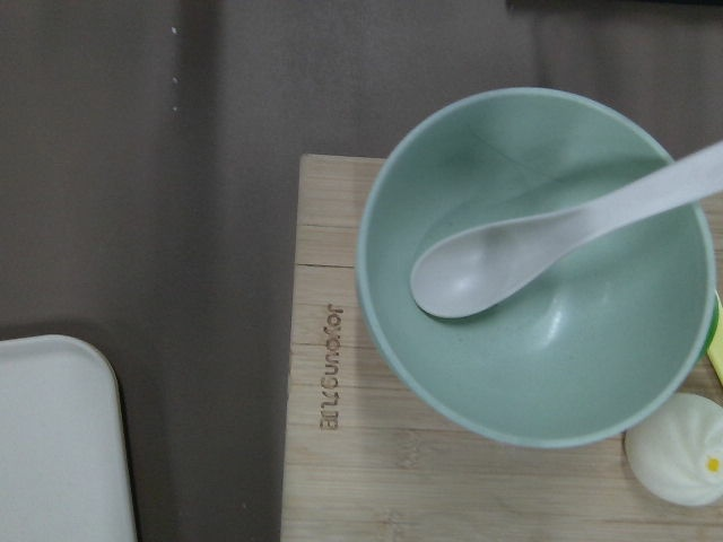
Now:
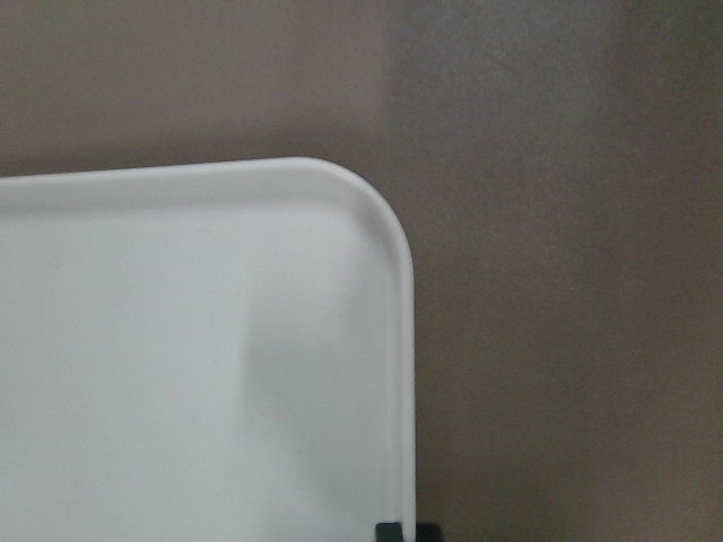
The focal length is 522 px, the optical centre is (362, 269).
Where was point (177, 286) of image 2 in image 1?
out of view
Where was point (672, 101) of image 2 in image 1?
[187, 252]
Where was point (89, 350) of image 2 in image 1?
out of view
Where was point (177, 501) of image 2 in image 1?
out of view
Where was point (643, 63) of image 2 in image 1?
[170, 234]
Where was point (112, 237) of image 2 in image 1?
out of view
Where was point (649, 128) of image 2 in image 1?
[178, 268]
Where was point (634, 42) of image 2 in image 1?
[163, 223]
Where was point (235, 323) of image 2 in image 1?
out of view
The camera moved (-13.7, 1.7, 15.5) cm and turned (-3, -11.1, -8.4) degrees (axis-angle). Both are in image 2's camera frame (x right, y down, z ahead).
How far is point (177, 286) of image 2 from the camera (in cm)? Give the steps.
In image 1: out of view, so can't triangulate
Depth by eye ≈ 18.9 cm
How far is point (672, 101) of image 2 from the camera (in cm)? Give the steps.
In image 1: (187, 252)
Lens distortion: small
Corrected for the turn = (187, 252) rotated by (3, 11.1, 8.4) degrees = (299, 209)
Shift in x = 299 − 672 = -373 px
Pixels from centre = 299 − 362 = -63 px
Depth = (focal length × move right − pixels from centre × move ahead) ÷ shift = (522 × (-13.7) − (-63) × 15.5) ÷ (-373) = (-7151.4 − (-976.5)) ÷ (-373) = -6174.9 ÷ (-373) = 16.6 cm
